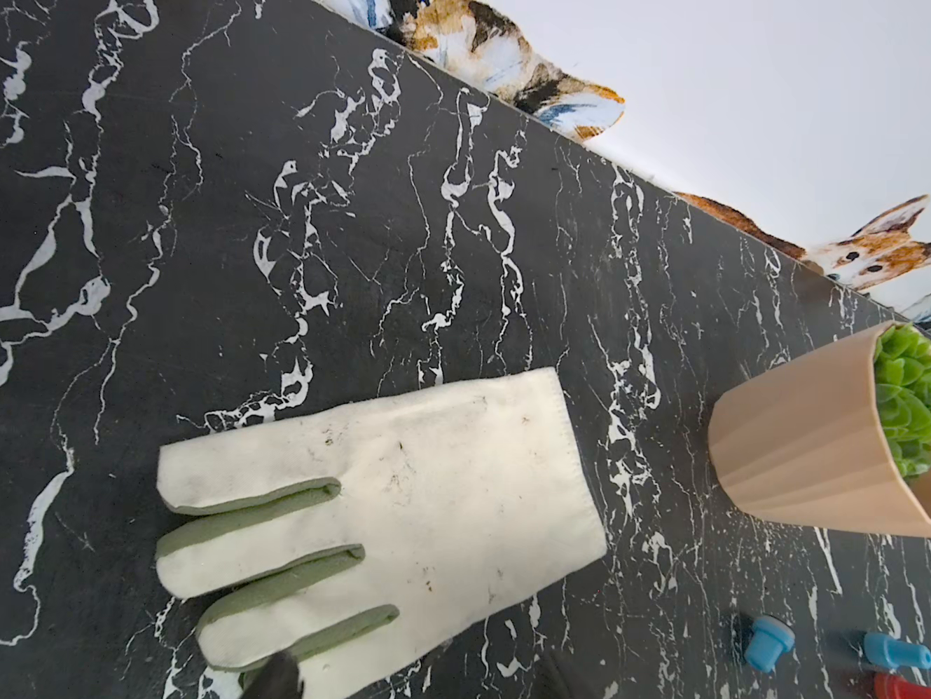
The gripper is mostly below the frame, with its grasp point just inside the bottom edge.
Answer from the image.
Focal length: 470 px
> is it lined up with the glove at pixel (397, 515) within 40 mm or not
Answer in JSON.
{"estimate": false}
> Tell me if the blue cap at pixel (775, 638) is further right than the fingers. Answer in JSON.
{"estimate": true}
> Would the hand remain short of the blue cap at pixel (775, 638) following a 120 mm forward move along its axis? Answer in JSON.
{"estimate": true}
